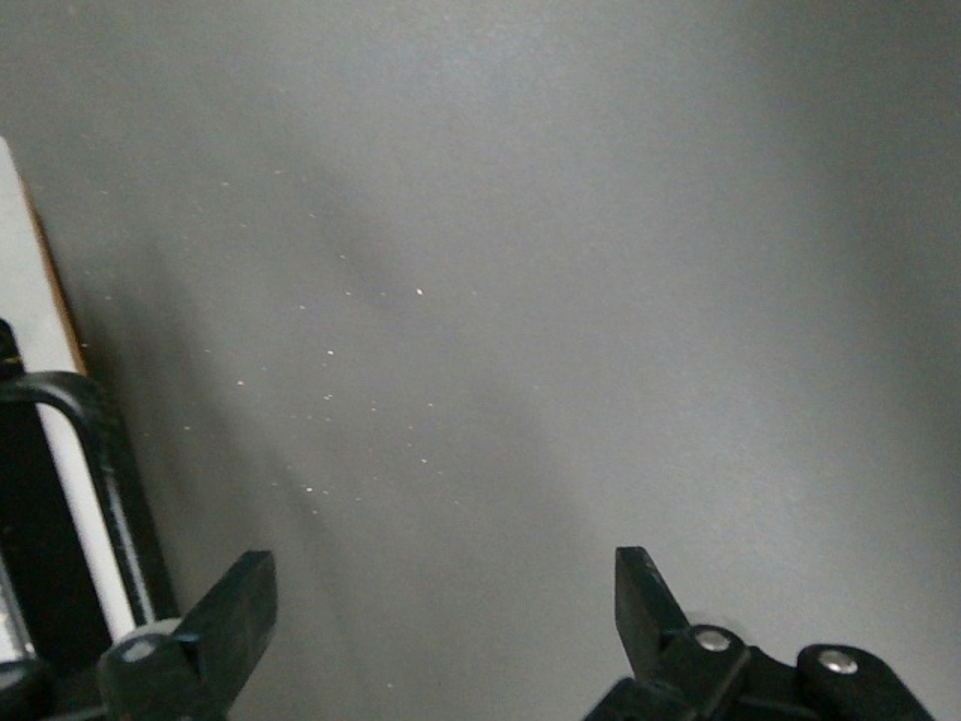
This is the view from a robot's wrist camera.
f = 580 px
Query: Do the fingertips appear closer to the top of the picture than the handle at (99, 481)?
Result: No.
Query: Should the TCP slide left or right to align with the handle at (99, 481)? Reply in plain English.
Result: Left, judging by the image.
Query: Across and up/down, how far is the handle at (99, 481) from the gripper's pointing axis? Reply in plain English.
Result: You'd move 4.7 inches left and 0.8 inches up.
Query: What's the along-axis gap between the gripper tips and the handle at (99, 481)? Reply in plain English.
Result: Roughly 1.2 inches ahead of the tips.
